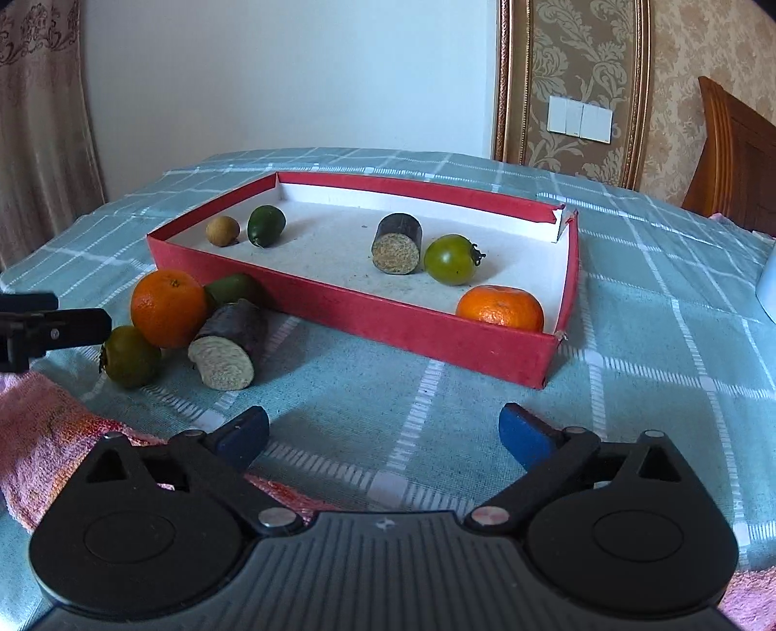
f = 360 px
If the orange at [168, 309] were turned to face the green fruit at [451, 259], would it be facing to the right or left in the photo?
right
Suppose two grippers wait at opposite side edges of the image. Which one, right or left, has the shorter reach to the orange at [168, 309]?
left
